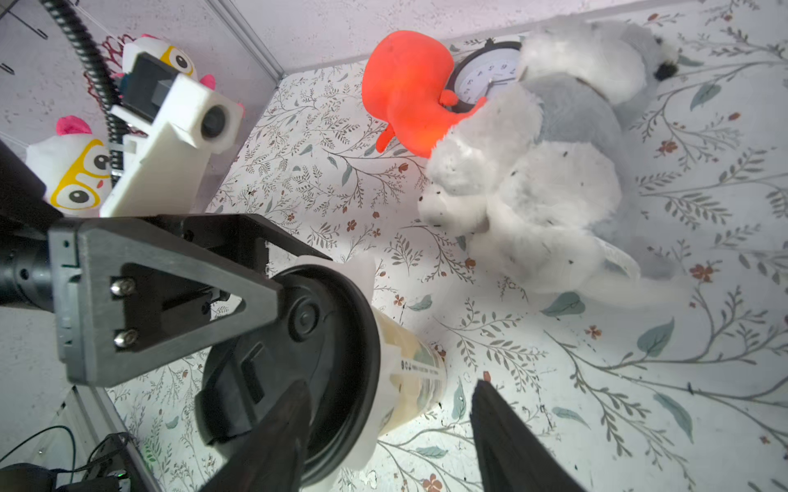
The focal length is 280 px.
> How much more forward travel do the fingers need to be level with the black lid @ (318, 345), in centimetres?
2.2 centimetres.
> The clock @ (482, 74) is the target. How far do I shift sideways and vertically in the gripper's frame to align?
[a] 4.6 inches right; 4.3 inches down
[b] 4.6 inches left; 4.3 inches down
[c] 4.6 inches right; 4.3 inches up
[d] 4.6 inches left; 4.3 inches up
c
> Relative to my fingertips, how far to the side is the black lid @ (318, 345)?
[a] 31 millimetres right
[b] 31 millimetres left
b
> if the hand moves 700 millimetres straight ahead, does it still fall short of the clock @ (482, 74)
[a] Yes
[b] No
b
